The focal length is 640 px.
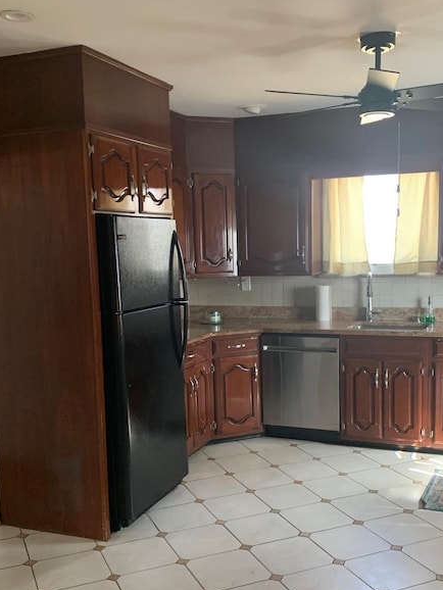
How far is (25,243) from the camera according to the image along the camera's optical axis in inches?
132

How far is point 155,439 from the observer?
3617 mm

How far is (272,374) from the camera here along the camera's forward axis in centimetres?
488

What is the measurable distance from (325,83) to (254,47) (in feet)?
3.03

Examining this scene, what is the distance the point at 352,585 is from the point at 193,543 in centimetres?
87

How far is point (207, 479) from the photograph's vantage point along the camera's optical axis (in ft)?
13.7

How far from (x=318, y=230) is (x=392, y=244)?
588 mm

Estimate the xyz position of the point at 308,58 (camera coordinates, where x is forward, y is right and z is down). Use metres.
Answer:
(3.51, 0.46, -1.25)

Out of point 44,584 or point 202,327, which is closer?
point 44,584

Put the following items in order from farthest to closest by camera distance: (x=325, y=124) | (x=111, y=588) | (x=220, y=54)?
(x=325, y=124) → (x=220, y=54) → (x=111, y=588)

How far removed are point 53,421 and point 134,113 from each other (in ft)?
5.64

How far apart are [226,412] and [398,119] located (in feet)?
8.14

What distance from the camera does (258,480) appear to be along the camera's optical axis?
4.12 meters

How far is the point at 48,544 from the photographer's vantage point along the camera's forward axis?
10.9 ft

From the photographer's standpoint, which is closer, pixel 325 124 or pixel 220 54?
pixel 220 54

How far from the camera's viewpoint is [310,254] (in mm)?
5032

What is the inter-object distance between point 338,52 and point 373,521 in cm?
250

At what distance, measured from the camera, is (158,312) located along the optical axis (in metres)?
3.66

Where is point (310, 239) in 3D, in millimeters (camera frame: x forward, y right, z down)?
(5013, 692, -426)

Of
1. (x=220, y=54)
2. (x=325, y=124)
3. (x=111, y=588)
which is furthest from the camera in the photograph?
(x=325, y=124)

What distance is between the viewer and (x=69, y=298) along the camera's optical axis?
3273 millimetres

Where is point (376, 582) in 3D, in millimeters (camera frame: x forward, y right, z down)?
(2846, 709, 1316)
